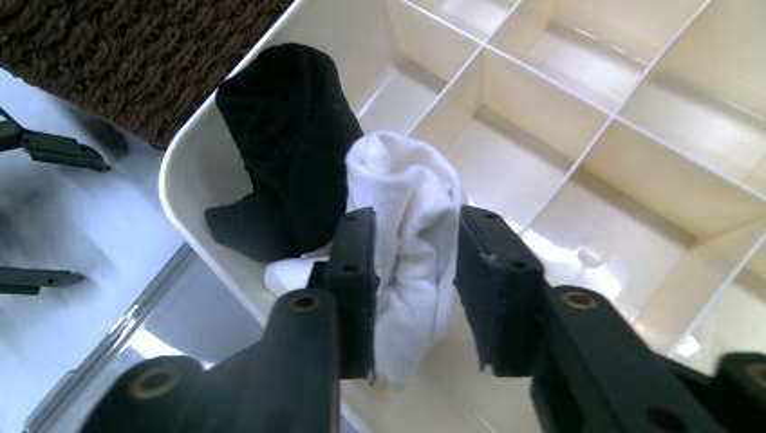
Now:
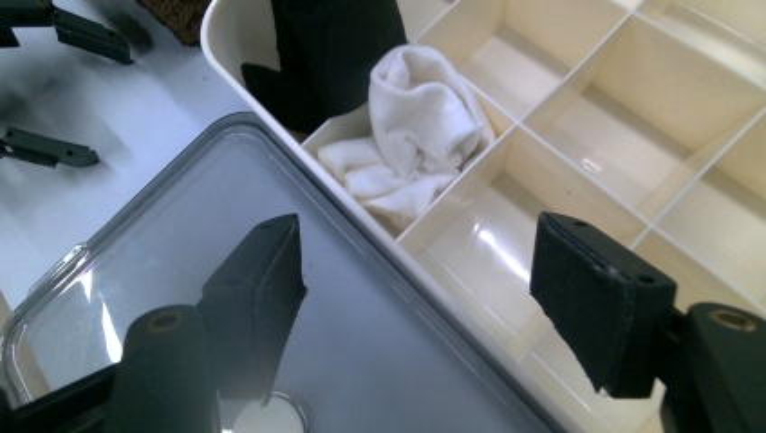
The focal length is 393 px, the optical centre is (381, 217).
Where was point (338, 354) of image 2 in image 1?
out of view
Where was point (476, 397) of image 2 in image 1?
out of view
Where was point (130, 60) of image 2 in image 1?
[107, 167]
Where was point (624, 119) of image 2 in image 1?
[620, 204]
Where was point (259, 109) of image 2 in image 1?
[223, 276]
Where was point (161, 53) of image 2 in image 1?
[137, 156]
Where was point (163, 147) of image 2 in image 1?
[146, 258]
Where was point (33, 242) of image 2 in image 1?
[24, 369]
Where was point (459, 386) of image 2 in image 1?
out of view
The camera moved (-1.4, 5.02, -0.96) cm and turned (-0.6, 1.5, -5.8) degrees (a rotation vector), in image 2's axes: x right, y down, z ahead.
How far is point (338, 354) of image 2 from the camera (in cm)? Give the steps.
In image 1: out of view, so can't triangulate
Estimated depth ≈ 18.6 cm
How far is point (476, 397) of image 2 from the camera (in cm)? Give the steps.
In image 1: out of view, so can't triangulate
Estimated depth ≈ 17.1 cm
